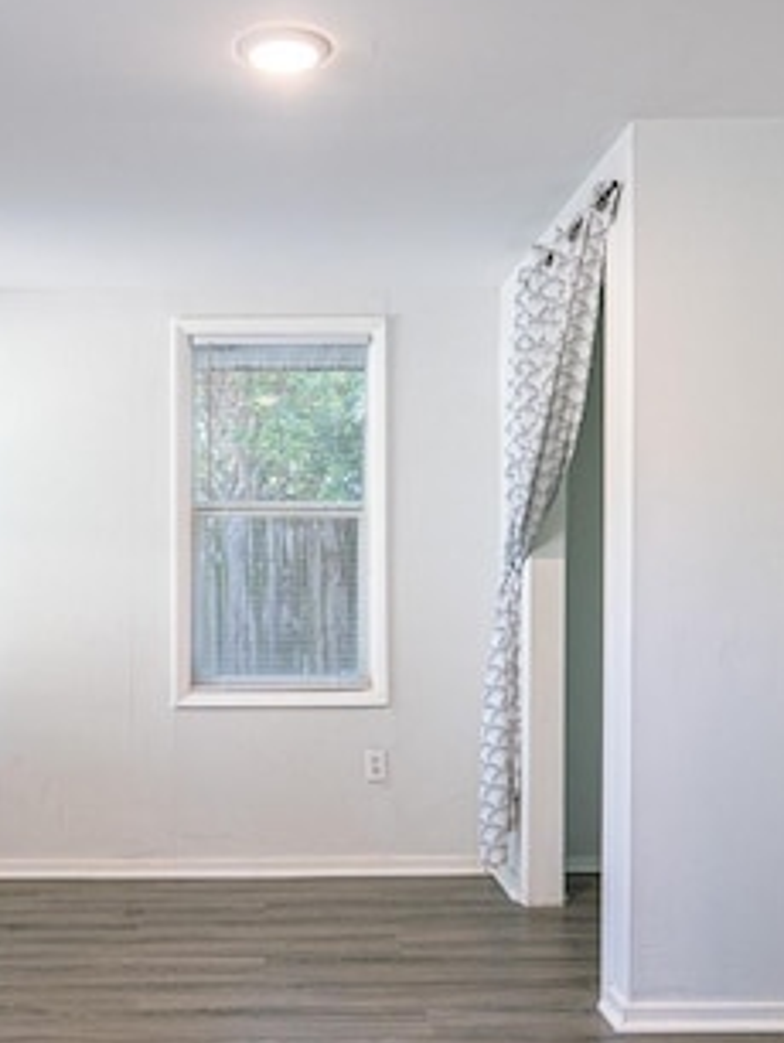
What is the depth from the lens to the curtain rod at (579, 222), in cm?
323.1
